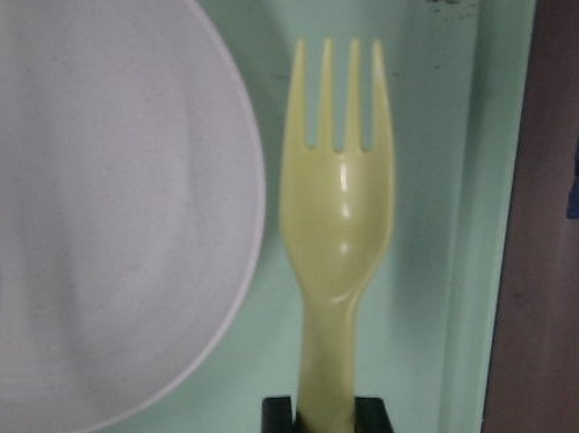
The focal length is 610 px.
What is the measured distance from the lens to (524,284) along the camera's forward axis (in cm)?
25.0

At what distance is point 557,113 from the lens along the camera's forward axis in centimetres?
22.9

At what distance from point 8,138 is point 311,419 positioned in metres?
0.147

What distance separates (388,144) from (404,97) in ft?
0.232

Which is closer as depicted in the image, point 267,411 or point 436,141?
point 267,411

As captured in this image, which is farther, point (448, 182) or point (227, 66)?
point (448, 182)

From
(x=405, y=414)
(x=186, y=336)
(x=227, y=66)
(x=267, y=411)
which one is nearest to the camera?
(x=267, y=411)

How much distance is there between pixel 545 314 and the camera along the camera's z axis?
0.837ft

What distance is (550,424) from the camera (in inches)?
10.75

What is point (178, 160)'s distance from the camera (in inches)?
8.67

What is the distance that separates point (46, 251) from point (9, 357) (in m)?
0.051

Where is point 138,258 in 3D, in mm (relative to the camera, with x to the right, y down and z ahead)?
(-59, 16, 235)

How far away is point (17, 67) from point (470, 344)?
205 mm

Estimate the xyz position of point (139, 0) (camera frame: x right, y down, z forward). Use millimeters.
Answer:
(-49, -71, 198)

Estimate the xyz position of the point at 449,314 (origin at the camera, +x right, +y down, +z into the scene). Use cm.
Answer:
(6.6, 4.0, 25.1)

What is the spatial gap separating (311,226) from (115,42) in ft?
0.334

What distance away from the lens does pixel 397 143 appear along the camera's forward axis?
0.228 meters

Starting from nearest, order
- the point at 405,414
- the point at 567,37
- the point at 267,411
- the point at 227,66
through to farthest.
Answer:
1. the point at 267,411
2. the point at 227,66
3. the point at 567,37
4. the point at 405,414

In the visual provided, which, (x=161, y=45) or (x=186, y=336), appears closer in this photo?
(x=161, y=45)

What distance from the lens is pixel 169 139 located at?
0.715 feet

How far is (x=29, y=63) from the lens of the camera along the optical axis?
0.209 metres

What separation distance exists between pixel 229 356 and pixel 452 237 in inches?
4.05

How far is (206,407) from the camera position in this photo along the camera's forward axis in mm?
260
